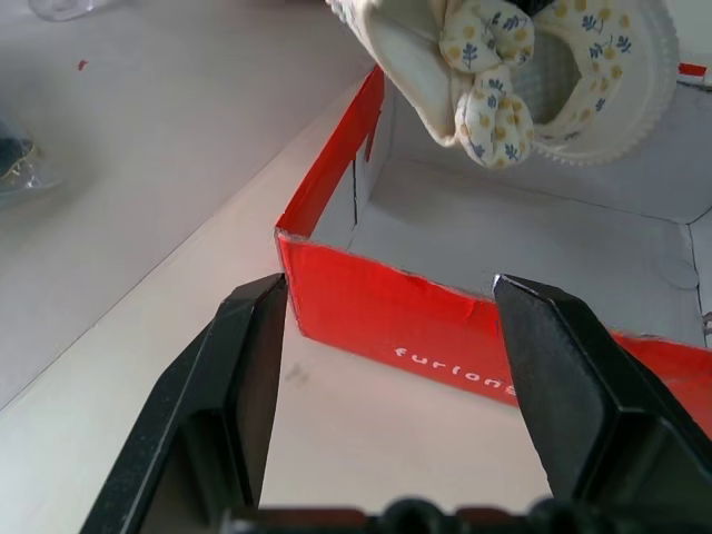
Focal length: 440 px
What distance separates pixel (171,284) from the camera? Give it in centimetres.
Somewhere near 22.6 cm.

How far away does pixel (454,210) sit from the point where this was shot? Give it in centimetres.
The camera is 25.2 cm from pixel (454,210).

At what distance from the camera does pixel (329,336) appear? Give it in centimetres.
Roughly 19.5 cm.

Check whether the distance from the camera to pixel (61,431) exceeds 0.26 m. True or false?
False

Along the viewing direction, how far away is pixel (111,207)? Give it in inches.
10.2 in, roughly.

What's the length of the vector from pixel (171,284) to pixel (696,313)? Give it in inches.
~10.4 in

